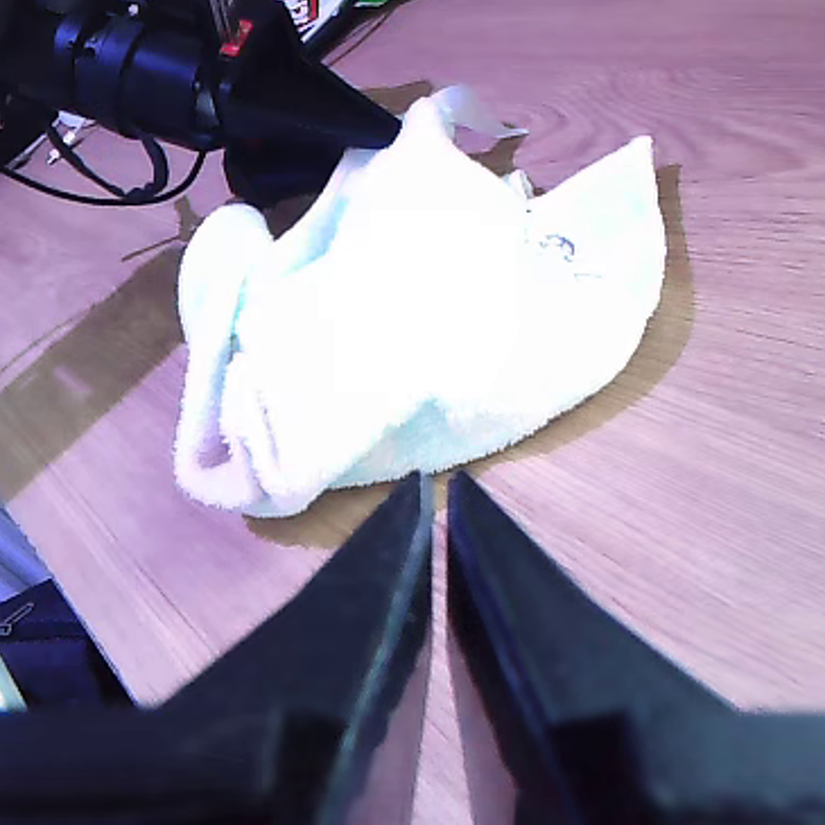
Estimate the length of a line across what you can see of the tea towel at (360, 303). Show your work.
Physical size ≈ 17.6 cm
Edges: (188, 354), (661, 216)
Apparent size = √((661 − 188)² + (354 − 216)²) = 493 px
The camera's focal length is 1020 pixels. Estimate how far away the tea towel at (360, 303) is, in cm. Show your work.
Depth = focal length × physical size ÷ apparent size = 1020 × 17.6 ÷ 493 = 36.4 cm
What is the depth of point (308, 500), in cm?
33.3
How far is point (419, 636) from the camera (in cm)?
10.7
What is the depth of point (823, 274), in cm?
31.5
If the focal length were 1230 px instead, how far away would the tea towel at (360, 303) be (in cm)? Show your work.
Depth = focal length × physical size ÷ apparent size = 1230 × 17.6 ÷ 493 = 43.9 cm
